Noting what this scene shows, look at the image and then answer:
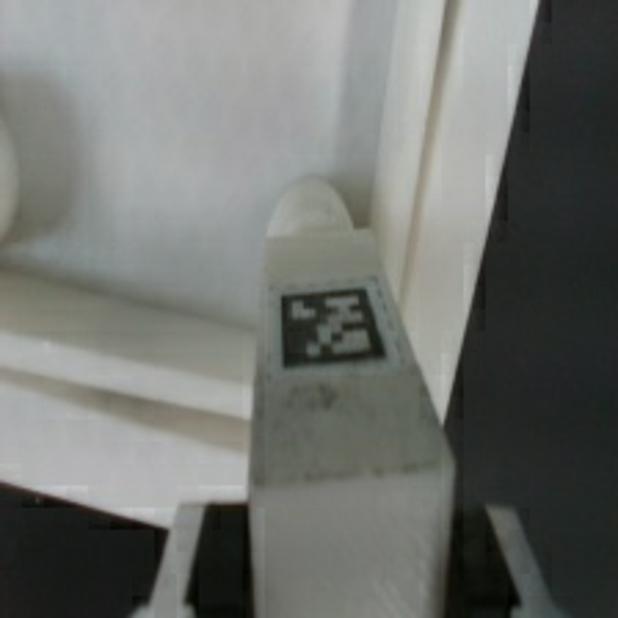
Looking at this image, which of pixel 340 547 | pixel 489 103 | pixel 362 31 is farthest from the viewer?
pixel 362 31

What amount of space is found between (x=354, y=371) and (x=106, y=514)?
0.454 ft

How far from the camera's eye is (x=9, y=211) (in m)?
0.142

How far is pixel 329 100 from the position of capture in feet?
0.490

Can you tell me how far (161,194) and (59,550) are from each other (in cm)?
9.5

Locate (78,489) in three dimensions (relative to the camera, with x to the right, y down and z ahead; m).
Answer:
(-0.074, 0.033, 0.138)

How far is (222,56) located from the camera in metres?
0.144

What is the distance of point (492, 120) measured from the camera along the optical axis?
0.414ft

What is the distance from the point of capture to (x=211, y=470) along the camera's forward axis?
0.141 meters

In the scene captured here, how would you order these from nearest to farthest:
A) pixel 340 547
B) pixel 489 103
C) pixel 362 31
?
1. pixel 340 547
2. pixel 489 103
3. pixel 362 31

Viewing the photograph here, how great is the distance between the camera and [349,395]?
7.2cm

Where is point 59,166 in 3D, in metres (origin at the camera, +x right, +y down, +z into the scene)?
(-0.085, -0.026, 0.145)

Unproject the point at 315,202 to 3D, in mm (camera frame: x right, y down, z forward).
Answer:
(1, -18, 140)

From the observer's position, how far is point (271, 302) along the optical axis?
0.095m

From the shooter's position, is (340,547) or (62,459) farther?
(62,459)

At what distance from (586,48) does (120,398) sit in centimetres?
16.9

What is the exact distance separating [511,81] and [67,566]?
0.191m

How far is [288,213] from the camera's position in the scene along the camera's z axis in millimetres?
141

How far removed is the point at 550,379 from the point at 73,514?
194 millimetres

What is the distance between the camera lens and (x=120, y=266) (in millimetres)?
153

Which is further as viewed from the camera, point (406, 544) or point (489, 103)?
point (489, 103)

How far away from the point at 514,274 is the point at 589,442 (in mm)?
59
